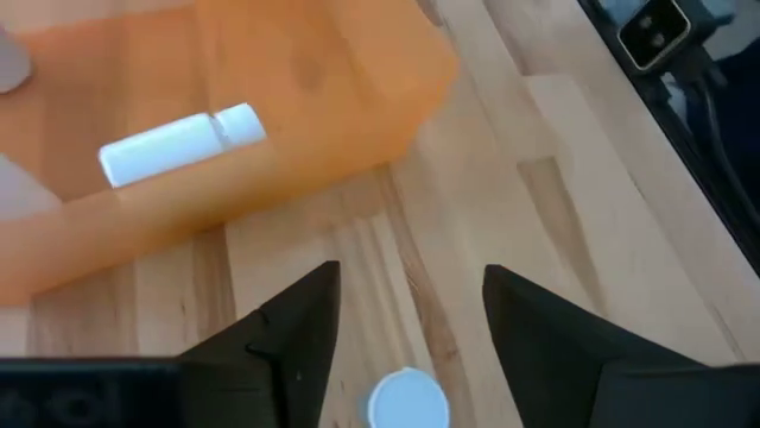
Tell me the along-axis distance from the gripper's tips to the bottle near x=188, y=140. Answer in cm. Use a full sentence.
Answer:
Ignoring sideways offset, the bottle near x=188, y=140 is ahead of the fingertips along the gripper's pointing direction by 8.1 cm.
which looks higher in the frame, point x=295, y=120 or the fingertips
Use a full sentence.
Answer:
In the frame, point x=295, y=120 appears higher than the fingertips.
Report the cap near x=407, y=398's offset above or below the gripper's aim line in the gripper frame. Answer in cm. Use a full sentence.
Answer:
The up/down move of the end effector in its own frame that lines it up with the cap near x=407, y=398 is 4.7 cm down.
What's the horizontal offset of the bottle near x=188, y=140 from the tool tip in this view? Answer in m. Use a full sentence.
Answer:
The left/right displacement of the bottle near x=188, y=140 relative to the tool tip is 0.100 m to the left.
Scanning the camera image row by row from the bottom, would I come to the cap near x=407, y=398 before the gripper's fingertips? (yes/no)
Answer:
Yes.
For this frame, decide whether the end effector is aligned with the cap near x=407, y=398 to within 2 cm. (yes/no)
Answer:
No
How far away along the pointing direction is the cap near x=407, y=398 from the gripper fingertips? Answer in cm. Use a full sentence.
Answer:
Measured along the approach axis, the fingertips are short of the cap near x=407, y=398 by 0.5 cm.
